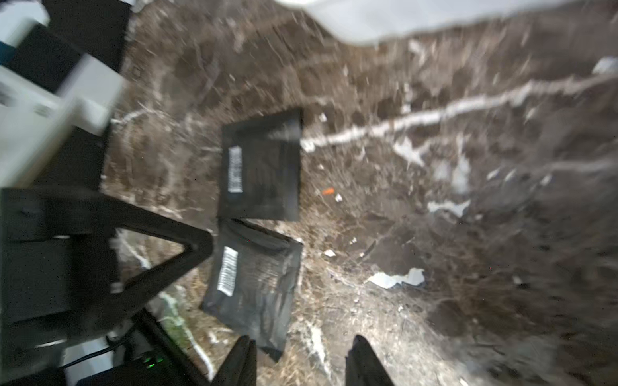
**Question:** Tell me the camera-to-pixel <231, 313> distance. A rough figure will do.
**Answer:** 21 cm

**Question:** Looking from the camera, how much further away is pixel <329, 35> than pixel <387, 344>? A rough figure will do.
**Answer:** 4 cm

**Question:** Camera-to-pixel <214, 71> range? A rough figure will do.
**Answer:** 26 cm

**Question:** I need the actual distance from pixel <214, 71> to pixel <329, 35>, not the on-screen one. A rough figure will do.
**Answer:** 13 cm

